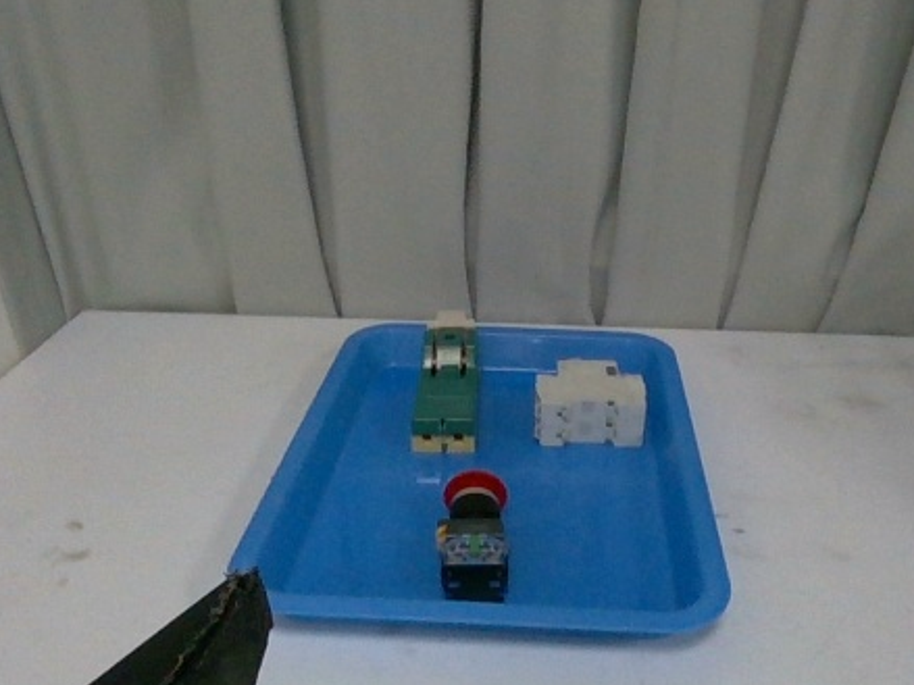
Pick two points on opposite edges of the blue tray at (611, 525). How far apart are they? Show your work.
Real span ~ 26.3 cm
Opposite edges: (280, 466), (706, 488)
Apparent span = sqrt((706 - 280)**2 + (488 - 466)**2) = 427 px
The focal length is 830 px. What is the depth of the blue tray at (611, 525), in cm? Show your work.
Depth = focal length * real span / apparent span = 830 * 26.3 / 427 = 51.1 cm
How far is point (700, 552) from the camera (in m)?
0.457
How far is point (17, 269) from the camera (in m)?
0.712
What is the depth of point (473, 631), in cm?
44.5
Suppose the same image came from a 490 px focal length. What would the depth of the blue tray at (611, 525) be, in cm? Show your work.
Depth = focal length * real span / apparent span = 490 * 26.3 / 427 = 30.2 cm
